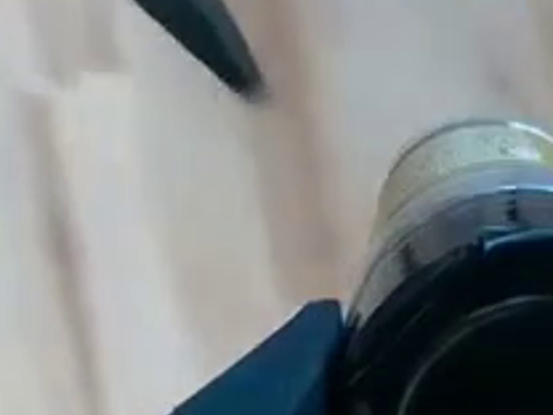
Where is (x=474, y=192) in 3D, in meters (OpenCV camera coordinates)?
(0.024, -0.002, 0.103)

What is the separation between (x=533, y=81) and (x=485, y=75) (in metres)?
0.020

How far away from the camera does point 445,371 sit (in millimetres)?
88

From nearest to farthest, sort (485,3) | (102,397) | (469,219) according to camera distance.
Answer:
(469,219), (485,3), (102,397)

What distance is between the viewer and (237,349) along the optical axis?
0.373 metres

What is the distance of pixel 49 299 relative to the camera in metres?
0.385

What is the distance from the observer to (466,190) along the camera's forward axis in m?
0.106

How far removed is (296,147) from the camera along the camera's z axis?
36.7 centimetres

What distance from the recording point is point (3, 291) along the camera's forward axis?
0.387 metres

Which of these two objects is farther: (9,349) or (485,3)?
(9,349)

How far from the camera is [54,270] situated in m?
0.384

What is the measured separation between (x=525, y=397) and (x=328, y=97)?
0.286 m

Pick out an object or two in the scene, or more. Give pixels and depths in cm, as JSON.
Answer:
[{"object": "dark-lidded spice jar", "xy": [527, 408], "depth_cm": 8.7}]

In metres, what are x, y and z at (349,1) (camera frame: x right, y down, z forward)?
(0.032, -0.087, 0.363)

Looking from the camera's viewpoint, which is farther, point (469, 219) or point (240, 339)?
point (240, 339)

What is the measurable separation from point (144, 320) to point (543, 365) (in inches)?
11.98

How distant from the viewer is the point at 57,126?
0.383 m
